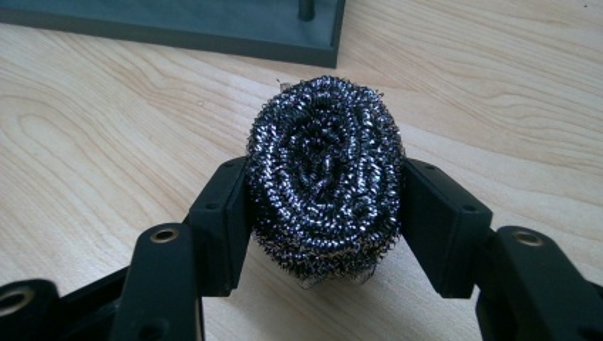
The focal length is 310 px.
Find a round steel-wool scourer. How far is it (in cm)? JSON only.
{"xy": [324, 151], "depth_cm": 8.6}
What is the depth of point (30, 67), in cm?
17.8
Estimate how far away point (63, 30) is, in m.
0.189
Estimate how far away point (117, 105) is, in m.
0.164
